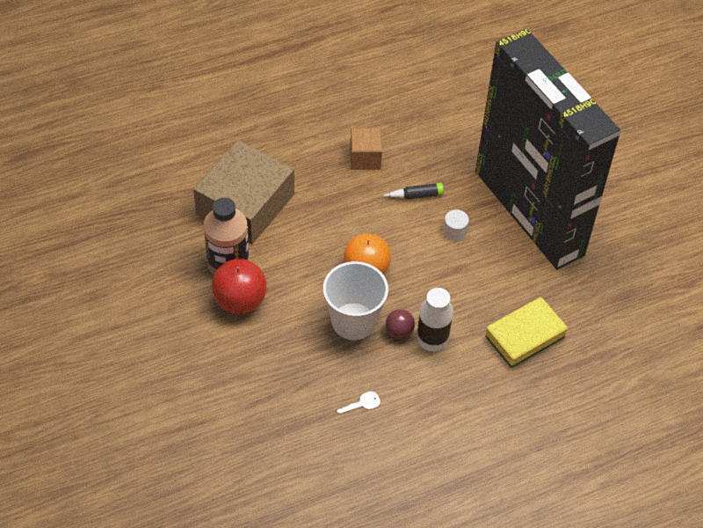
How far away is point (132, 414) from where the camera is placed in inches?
70.59

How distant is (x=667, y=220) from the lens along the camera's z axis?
2000 millimetres

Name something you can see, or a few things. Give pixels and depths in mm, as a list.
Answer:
- box (247, 187): 1937 mm
- sponge (525, 332): 1852 mm

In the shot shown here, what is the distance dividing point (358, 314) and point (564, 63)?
2.047ft

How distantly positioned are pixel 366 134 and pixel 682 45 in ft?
1.831

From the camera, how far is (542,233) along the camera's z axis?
193.3 centimetres

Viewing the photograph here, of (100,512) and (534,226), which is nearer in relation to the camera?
(100,512)

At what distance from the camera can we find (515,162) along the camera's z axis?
191.5cm

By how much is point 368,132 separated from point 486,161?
177 millimetres

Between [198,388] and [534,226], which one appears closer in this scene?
[198,388]

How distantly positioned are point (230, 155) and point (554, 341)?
1.717 ft

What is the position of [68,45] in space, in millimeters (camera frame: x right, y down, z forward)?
(-442, -341, 2164)

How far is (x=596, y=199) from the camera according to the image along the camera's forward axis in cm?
184.4

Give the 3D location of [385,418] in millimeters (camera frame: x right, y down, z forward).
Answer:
(44, 200, 1800)

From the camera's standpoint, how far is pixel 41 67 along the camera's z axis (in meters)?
2.136

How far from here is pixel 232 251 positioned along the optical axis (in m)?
1.868

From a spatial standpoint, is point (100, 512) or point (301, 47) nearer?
point (100, 512)

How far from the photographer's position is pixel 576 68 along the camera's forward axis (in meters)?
2.167
